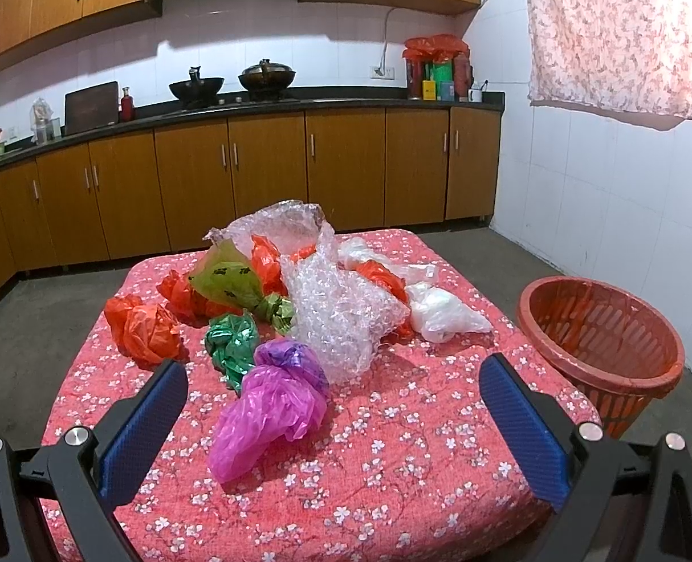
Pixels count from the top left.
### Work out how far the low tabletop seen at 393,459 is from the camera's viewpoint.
About 25.3cm from the camera.

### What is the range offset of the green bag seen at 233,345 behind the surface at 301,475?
About 8.5cm further away.

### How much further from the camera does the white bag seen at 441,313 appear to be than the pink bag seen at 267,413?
Just about 12.6cm.

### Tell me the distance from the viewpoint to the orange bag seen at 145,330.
Estimated at 32.0cm.

